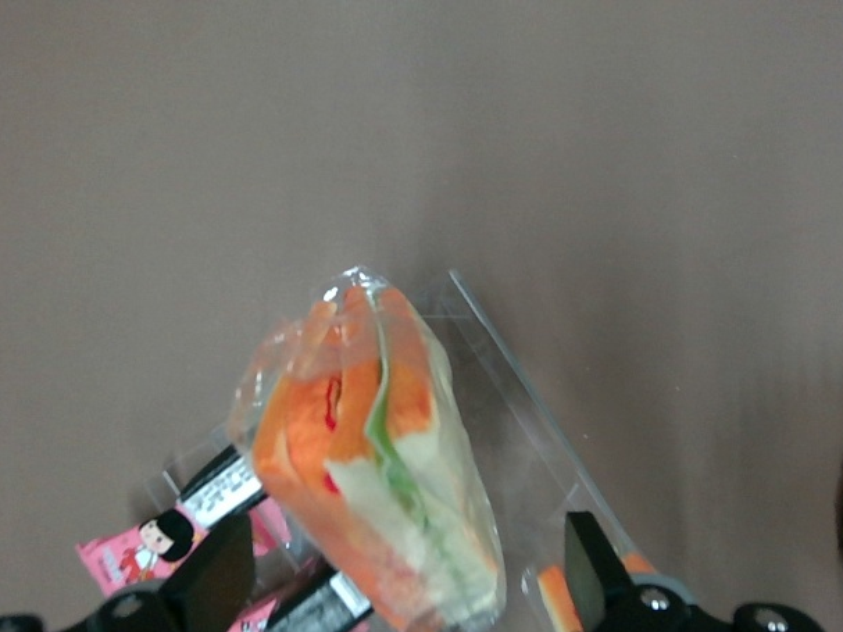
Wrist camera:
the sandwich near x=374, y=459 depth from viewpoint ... 5 inches
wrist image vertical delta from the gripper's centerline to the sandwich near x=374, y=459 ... 1 inch up
